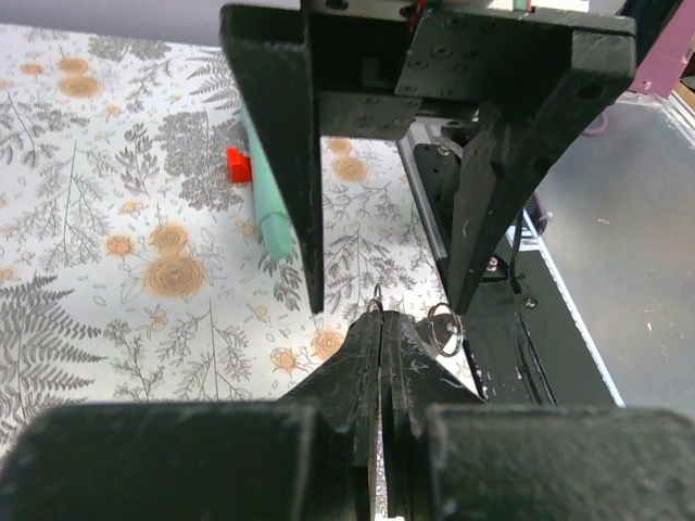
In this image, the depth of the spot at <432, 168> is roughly 52.7 cm.
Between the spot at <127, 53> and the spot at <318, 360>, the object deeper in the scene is the spot at <127, 53>.
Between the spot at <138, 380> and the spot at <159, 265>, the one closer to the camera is the spot at <138, 380>.
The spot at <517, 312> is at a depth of 42.8 cm.
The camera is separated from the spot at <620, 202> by 56.8 cm.
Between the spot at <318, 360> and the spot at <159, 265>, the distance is 15.7 cm.
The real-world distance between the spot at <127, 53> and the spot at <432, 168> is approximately 39.2 cm.
